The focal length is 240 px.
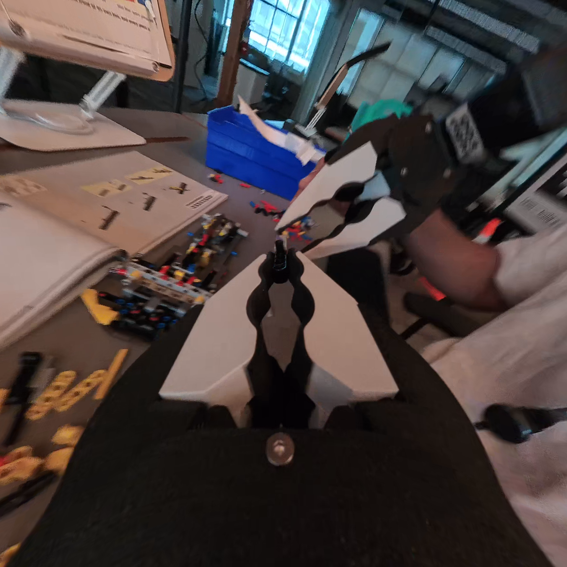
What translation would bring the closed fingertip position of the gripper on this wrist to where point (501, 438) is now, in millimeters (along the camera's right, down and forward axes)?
(200, 157, 66)

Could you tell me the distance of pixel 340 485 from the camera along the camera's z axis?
0.147 feet

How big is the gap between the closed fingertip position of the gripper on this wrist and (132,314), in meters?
0.140

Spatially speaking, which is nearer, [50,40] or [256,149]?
[50,40]

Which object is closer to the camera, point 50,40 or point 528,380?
point 528,380

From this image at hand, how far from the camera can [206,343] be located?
0.259 ft

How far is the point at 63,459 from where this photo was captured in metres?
0.138

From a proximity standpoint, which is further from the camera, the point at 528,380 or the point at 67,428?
the point at 528,380

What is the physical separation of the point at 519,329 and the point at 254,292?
32.6 centimetres

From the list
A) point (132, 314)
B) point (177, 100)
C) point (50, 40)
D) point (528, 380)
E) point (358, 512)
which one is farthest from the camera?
point (177, 100)

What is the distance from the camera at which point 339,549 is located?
38 millimetres

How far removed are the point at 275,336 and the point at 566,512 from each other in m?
0.251

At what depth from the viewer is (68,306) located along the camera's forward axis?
0.677 feet

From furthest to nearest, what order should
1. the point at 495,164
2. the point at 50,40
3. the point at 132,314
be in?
the point at 495,164 > the point at 50,40 > the point at 132,314

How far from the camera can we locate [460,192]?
1066mm

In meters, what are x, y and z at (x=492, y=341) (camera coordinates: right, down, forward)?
(0.249, 0.069, 0.284)

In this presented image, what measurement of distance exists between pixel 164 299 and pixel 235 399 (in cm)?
17.5

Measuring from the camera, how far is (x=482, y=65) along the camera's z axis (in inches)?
188.61

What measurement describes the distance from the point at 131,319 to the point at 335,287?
17.5 cm

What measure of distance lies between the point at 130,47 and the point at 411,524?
1.962 ft

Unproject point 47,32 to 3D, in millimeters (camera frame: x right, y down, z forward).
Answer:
(-279, -296, 281)

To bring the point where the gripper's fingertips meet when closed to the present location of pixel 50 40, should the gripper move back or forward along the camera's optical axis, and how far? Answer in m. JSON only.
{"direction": "forward", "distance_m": 0.132}

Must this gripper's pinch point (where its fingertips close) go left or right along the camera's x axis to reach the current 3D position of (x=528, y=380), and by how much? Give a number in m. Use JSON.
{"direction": "right", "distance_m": 0.239}

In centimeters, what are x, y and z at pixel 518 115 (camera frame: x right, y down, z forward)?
(13.2, -9.4, 13.3)

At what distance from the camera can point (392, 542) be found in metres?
0.038

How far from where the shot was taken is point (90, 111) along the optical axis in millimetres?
466

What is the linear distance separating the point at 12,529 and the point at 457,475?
20.5 cm
